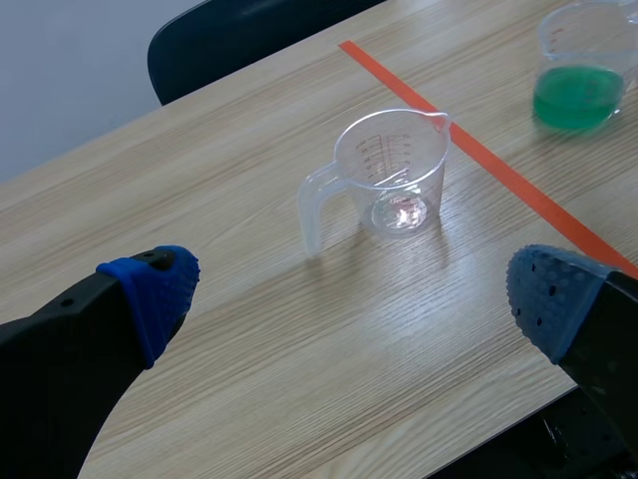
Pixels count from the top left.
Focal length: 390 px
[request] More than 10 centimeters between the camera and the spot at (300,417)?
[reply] Yes
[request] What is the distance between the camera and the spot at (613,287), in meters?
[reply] 0.077 meters
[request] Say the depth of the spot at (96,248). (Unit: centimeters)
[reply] 45.1 centimeters
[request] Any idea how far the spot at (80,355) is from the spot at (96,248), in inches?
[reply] 17.2 inches
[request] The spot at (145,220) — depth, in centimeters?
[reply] 46.1 centimeters
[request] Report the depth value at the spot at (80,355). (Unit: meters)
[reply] 0.071 meters
